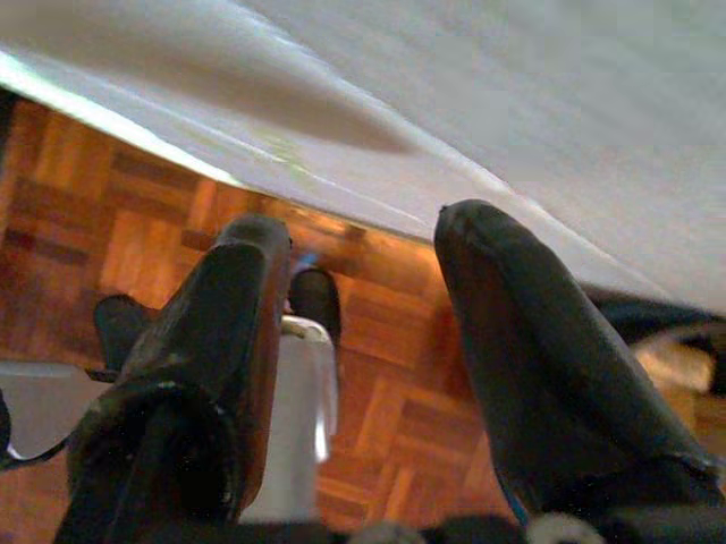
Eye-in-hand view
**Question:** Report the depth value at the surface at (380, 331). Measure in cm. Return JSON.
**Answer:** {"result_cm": 64.7}

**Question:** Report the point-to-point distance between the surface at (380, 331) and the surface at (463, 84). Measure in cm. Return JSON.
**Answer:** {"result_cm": 58.0}

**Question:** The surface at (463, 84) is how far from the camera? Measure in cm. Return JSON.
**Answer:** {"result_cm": 8.0}

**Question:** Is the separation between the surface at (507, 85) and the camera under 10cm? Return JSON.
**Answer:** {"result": true}

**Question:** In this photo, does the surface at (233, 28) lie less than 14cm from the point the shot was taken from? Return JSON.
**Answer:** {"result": true}

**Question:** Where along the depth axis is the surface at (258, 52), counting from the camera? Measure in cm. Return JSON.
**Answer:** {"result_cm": 9.7}

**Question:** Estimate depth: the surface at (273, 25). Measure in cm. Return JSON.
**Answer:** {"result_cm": 8.5}

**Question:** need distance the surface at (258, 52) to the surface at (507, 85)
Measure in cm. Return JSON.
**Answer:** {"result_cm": 5.3}

